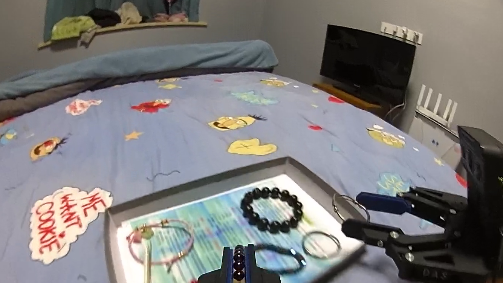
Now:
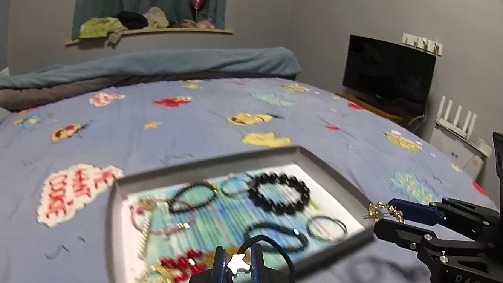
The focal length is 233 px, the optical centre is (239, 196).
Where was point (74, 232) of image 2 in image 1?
[72, 269]
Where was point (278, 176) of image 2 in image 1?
[270, 190]
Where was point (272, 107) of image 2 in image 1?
[253, 107]
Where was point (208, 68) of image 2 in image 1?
[185, 65]
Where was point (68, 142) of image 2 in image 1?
[49, 160]
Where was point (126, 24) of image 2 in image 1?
[99, 22]
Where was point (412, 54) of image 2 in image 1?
[391, 43]
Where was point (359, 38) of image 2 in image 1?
[337, 27]
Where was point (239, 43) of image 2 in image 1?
[214, 36]
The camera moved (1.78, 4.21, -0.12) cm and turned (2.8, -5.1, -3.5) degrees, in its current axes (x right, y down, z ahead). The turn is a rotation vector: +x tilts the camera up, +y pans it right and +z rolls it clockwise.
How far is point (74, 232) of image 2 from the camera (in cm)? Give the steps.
In image 1: (72, 269)
Lens distortion: too large to triangulate
Depth ≈ 22.9 cm
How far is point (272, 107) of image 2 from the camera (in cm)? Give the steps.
In image 1: (253, 107)
Lens distortion: too large to triangulate
Depth ≈ 66.6 cm
